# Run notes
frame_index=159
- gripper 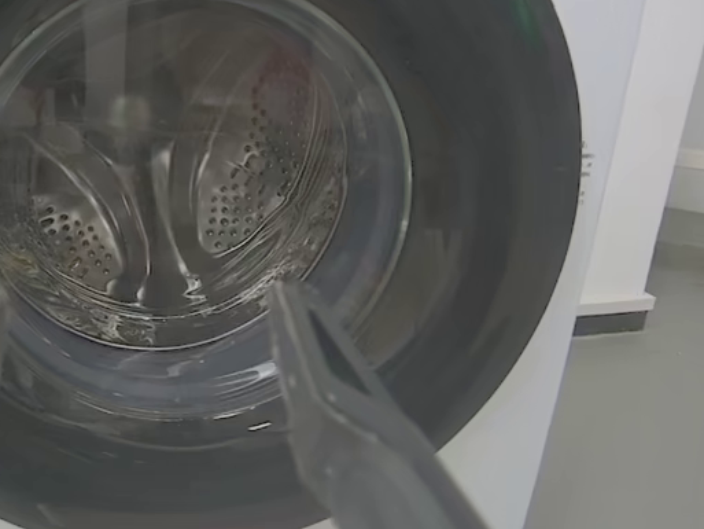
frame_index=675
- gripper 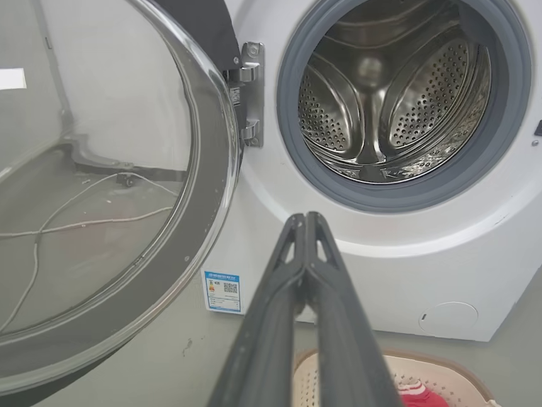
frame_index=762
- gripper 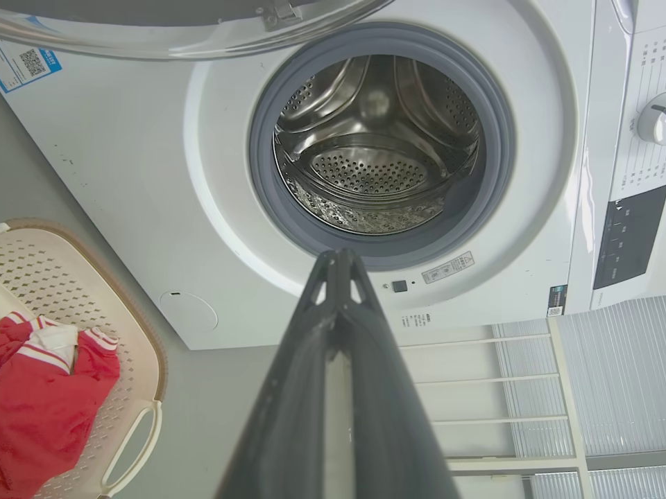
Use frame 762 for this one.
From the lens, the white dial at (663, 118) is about 13.5 inches away.
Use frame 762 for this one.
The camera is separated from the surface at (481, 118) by 15.6 inches.
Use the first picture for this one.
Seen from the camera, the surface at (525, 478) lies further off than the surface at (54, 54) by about 9.9 inches.
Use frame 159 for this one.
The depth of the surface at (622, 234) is 54.7 inches.
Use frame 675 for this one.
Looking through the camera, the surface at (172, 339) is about 26.3 inches away.
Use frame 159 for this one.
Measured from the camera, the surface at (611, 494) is 39.8 inches away.
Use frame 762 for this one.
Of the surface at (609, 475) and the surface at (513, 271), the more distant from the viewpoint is the surface at (609, 475).
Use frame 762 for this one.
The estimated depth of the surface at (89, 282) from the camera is 17.2 inches.
